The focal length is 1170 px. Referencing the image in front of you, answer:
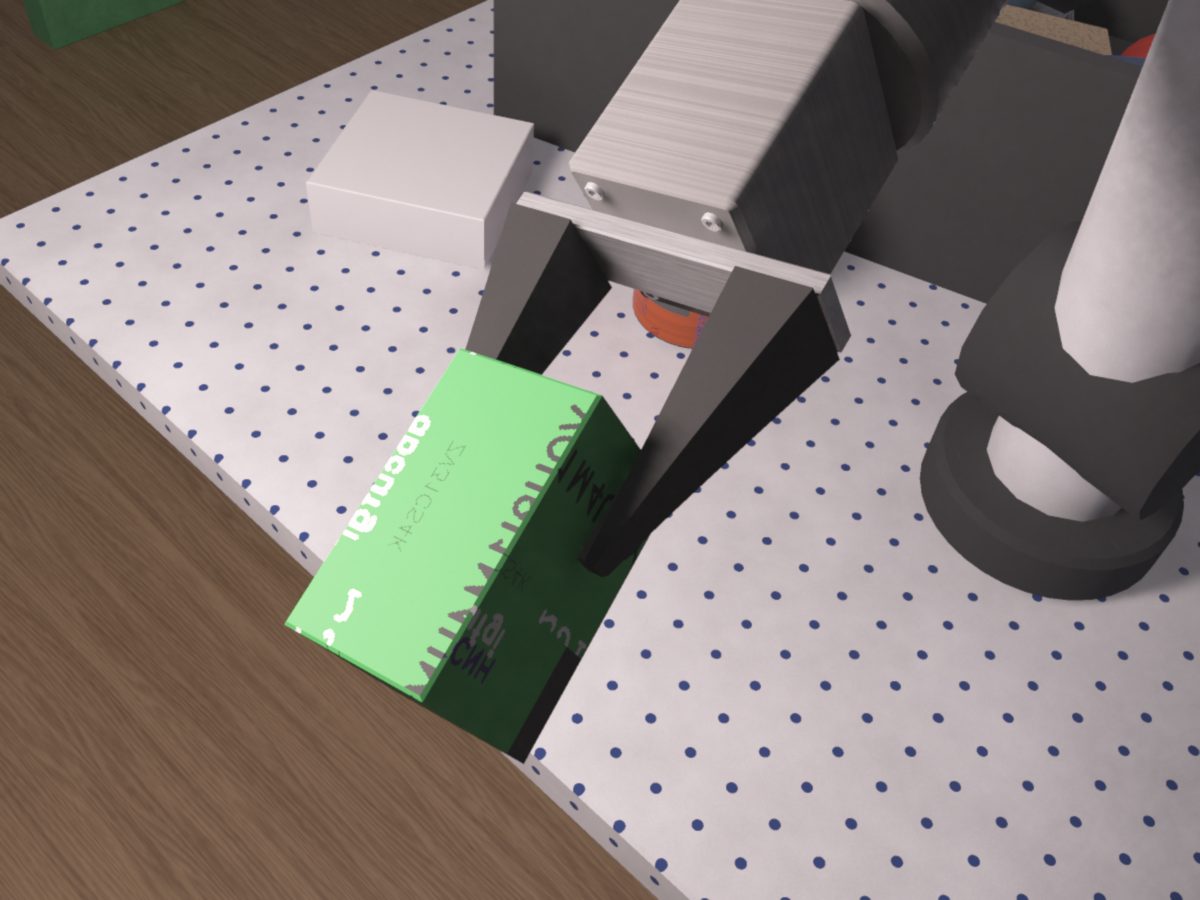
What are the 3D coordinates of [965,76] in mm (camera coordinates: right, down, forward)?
(204, -208, 651)

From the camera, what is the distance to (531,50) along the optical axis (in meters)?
0.78

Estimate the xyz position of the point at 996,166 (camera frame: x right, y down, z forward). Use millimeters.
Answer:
(230, -165, 678)

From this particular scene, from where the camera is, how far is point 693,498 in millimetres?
623

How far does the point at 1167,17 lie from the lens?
41.2cm

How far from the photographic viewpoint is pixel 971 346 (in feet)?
1.82

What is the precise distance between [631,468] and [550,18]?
1.886 ft

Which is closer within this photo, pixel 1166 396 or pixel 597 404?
pixel 597 404

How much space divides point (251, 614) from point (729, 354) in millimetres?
1192

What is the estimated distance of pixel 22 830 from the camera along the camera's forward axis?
116.5 centimetres

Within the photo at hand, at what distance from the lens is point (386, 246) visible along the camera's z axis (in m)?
0.73

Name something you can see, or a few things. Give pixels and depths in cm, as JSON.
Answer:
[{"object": "box", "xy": [479, 552], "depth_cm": 23.7}]

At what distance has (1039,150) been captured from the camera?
0.66 metres

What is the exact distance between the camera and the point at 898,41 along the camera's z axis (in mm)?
275

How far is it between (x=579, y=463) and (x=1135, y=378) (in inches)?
13.86

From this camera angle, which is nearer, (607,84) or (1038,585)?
(1038,585)

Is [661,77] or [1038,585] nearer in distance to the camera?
[661,77]

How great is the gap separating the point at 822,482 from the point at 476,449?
41.4 centimetres
